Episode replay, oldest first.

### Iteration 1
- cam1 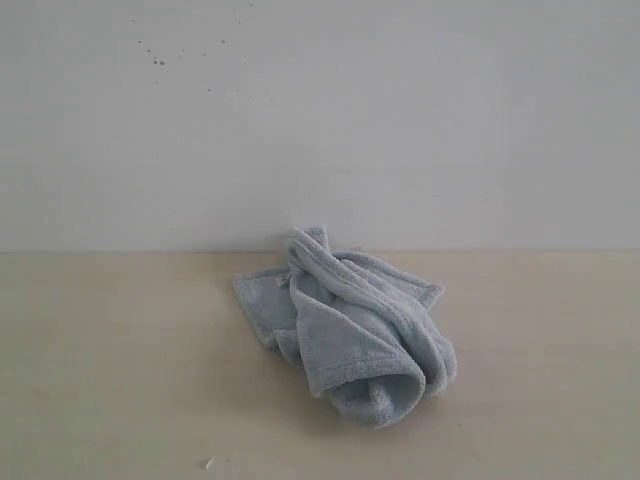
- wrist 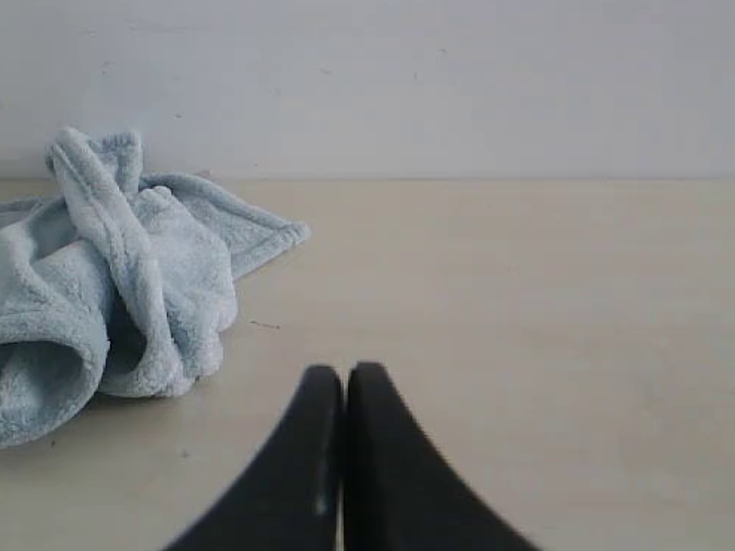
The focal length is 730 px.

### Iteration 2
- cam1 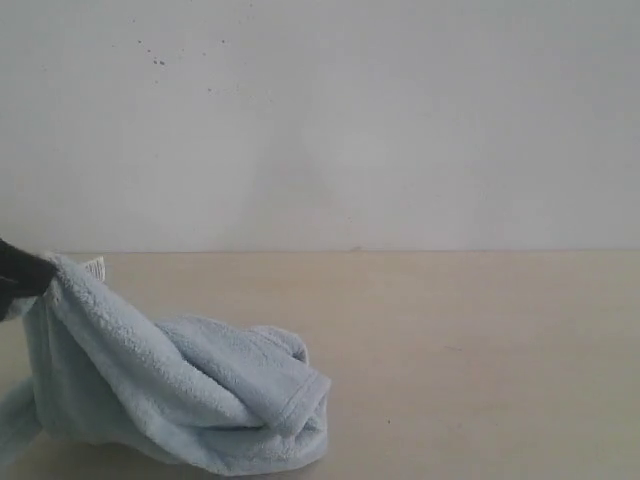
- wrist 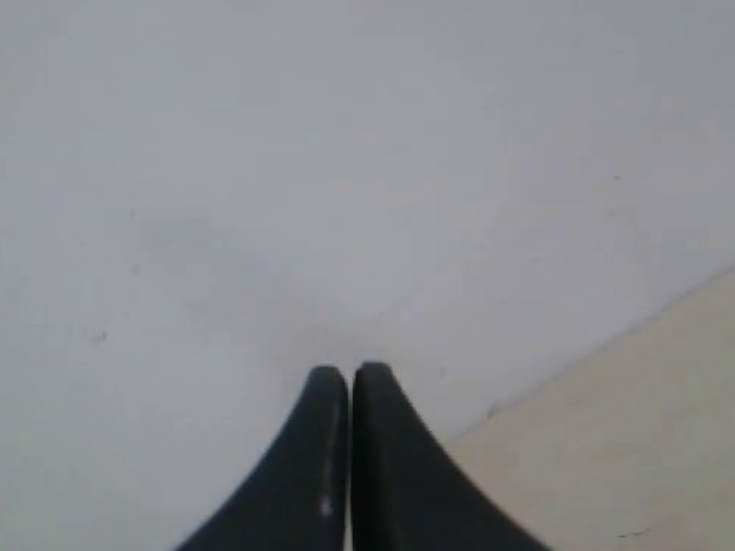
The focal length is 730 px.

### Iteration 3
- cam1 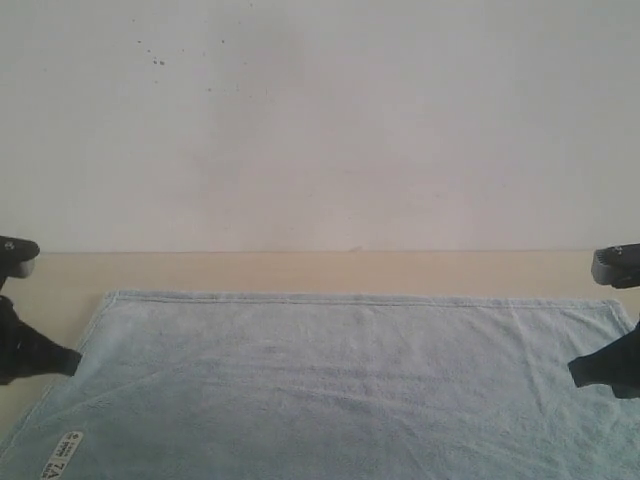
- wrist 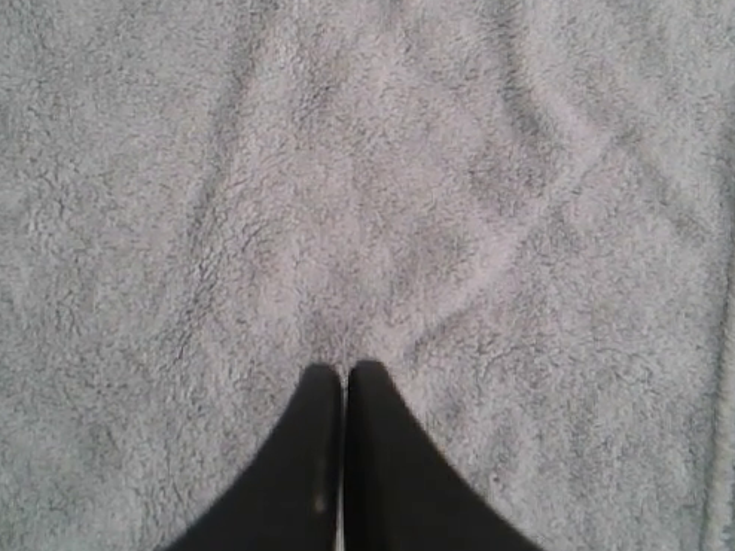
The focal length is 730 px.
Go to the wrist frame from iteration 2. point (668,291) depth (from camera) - 64 centimeters
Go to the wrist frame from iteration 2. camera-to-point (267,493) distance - 8 centimeters
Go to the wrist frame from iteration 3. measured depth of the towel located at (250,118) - 21 centimeters
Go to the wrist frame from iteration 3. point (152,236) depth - 21 centimeters
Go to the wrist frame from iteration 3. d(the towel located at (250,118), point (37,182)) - 6 centimeters
